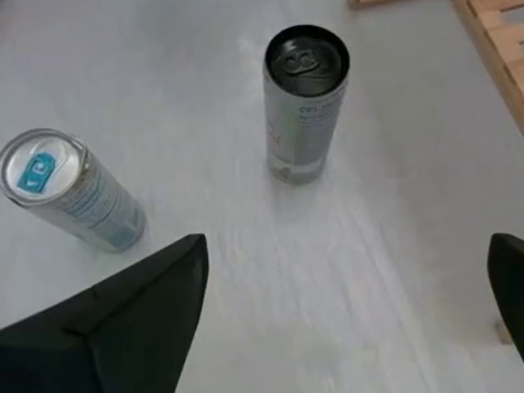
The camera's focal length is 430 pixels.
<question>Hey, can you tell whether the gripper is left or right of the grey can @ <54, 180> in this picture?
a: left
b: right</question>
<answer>b</answer>
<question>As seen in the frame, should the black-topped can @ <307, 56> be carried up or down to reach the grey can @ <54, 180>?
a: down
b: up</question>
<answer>a</answer>
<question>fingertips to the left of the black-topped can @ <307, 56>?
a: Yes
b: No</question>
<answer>b</answer>
